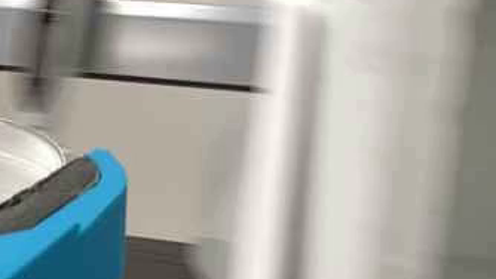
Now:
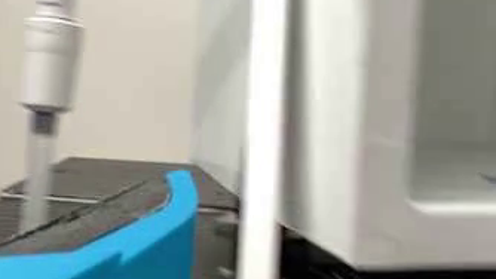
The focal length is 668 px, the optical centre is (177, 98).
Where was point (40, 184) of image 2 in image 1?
out of view
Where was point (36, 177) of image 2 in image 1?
out of view
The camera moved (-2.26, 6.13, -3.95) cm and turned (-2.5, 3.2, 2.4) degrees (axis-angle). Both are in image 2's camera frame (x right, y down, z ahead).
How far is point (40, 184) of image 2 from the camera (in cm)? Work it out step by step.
In image 1: out of view, so can't triangulate
Depth by eye ≈ 40.6 cm
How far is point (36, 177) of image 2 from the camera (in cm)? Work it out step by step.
In image 1: out of view, so can't triangulate
Depth by eye ≈ 40.5 cm
